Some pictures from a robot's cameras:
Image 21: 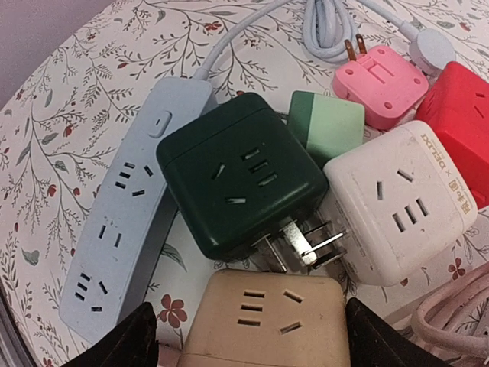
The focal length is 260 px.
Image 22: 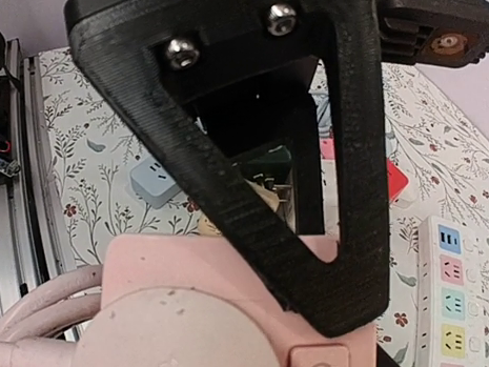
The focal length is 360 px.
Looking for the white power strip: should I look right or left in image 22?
Right

